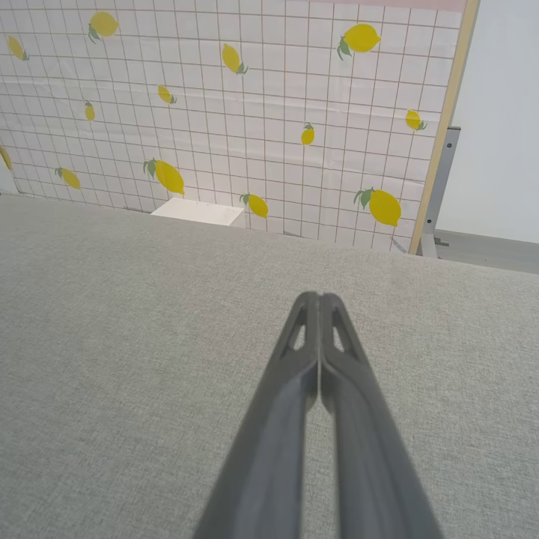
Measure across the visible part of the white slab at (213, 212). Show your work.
Physical size ~ 22.1 cm
Edge pixels: (161, 205), (242, 217)
Size in pixels = sqrt((242 - 161)**2 + (217 - 205)**2) = 82 px
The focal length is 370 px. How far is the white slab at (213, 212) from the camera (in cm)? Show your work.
Distance = focal length * physical size / size in pixels = 370 * 22.1 / 82 = 99.7 cm
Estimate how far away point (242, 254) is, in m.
0.397
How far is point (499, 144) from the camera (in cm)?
89.5
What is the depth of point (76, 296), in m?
0.322
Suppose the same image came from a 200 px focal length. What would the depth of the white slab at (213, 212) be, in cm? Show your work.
Distance = focal length * physical size / size in pixels = 200 * 22.1 / 82 = 53.9 cm
